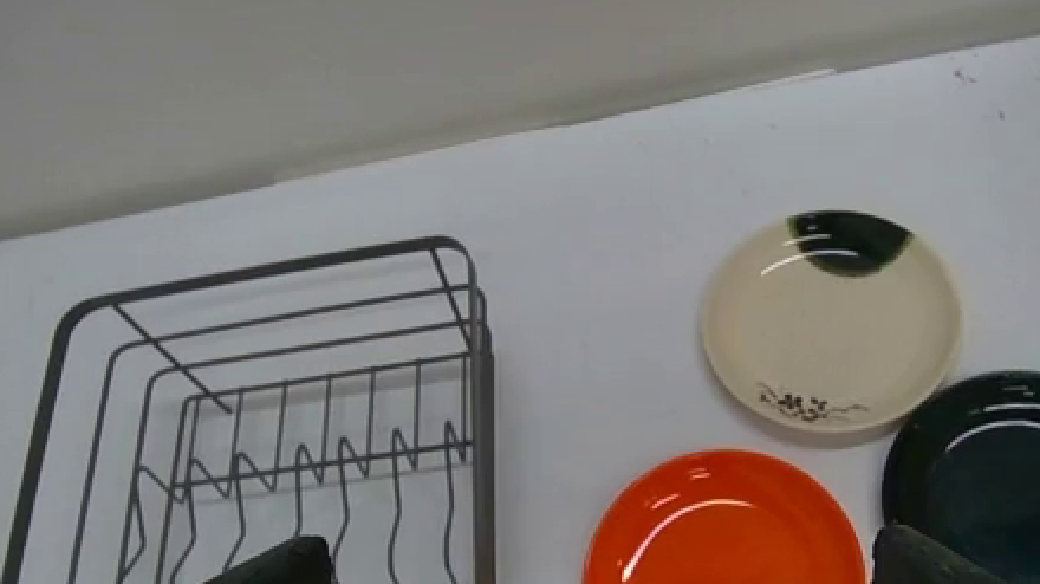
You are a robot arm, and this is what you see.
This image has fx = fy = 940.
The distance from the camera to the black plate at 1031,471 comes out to 19.9 inches.
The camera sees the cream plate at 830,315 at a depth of 22.3 inches.
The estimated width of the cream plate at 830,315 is 5.8 inches.
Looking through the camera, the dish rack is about 24.3 inches away.
